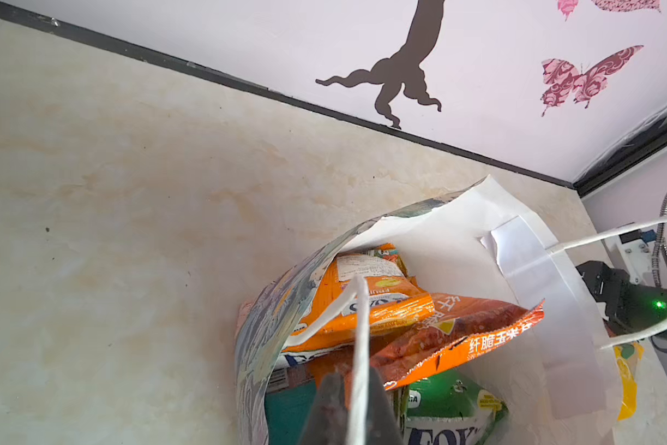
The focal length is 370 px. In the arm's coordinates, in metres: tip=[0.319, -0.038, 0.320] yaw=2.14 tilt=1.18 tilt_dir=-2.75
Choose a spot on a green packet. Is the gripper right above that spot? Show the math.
Green packet: pixel (452, 415)
Spot straight below the gripper: (262, 437)
Offset right in the image ≈ 0.130 m
Offset up in the image ≈ 0.020 m
Image right, in the arm's axes = (cos(yaw), sin(yaw)) = (cos(2.14), sin(2.14)) = (-0.539, 0.842)
Image up, in the arm's axes = (-sin(yaw), cos(yaw)) = (-0.842, -0.539)
Move = offset right × image right + offset up × image up = 0.130 × (-0.539, 0.842) + 0.020 × (-0.842, -0.539) = (-0.087, 0.099) m
New position = tip + move = (0.319, -0.038) + (-0.087, 0.099) = (0.232, 0.061) m
Length of the move = √((-0.087)² + 0.099²) = 0.132 m
Lined up (within 0.02 m)? 0.132 ≥ 0.02, so no
